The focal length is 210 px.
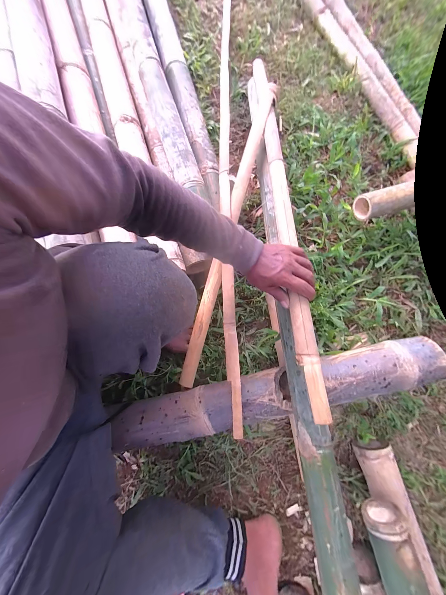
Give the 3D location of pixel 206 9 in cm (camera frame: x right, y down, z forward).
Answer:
(-6.8, -118.2, 84.7)

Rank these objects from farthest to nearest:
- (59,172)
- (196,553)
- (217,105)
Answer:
(217,105) > (196,553) > (59,172)

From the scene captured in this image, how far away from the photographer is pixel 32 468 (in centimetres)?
32.1

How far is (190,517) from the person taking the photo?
43.6cm

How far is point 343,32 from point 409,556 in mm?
1519

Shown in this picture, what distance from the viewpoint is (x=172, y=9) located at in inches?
33.39

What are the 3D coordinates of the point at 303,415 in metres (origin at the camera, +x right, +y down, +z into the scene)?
(0.150, 0.218, 0.381)

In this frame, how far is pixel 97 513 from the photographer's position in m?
0.358

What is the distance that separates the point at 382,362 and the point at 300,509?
426mm

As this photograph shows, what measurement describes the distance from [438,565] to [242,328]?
0.701m

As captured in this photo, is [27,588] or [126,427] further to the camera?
[126,427]

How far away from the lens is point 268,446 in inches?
20.67

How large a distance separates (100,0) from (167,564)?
197.2cm

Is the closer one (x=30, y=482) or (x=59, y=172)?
(x=59, y=172)

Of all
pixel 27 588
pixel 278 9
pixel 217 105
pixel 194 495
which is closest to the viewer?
pixel 27 588

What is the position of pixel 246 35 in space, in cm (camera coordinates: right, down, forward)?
(9.2, -104.7, 82.5)

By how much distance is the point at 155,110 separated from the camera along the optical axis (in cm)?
57.0

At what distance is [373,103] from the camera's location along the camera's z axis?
70.4 cm

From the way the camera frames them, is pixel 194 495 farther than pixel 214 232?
Yes

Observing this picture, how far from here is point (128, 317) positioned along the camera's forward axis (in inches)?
7.37

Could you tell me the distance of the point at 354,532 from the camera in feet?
1.614

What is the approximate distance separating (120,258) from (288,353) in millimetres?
355

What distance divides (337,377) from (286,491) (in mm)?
348
